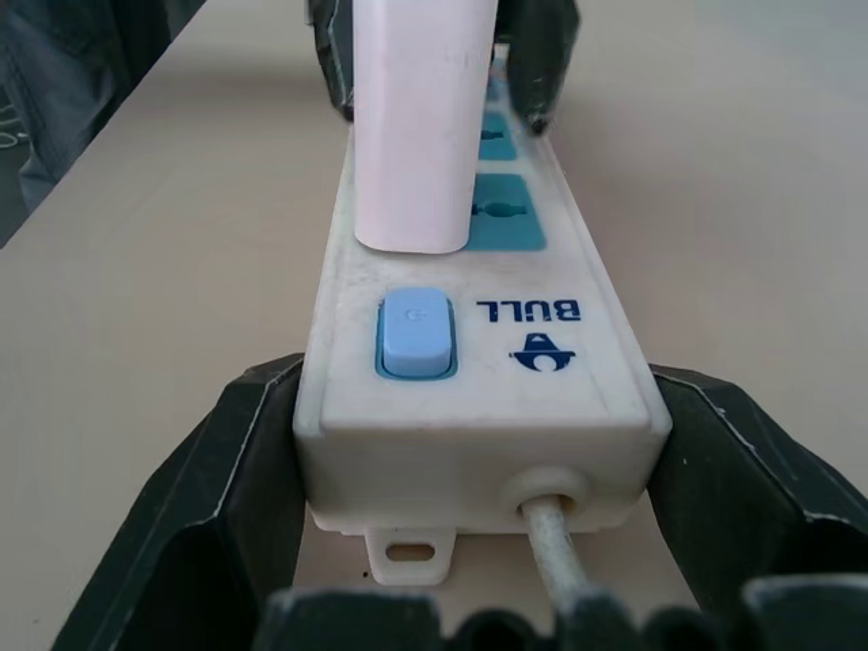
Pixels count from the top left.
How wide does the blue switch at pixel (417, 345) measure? 1.1 cm
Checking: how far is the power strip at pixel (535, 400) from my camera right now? 7.9 cm
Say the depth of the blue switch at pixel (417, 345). 8.2 cm
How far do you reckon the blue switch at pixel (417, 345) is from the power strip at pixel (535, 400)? 2.0 cm
